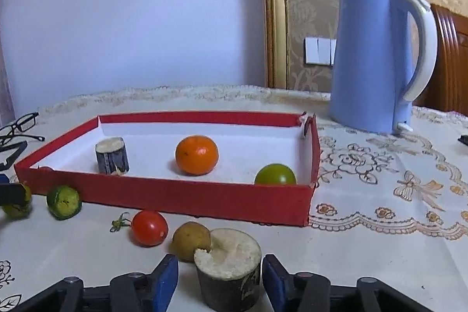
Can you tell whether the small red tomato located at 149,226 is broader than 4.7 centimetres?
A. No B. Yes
A
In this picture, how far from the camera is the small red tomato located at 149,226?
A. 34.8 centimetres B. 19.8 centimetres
B
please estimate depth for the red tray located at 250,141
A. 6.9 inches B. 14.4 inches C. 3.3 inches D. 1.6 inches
B
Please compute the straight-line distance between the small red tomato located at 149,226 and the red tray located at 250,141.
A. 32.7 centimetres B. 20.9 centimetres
B
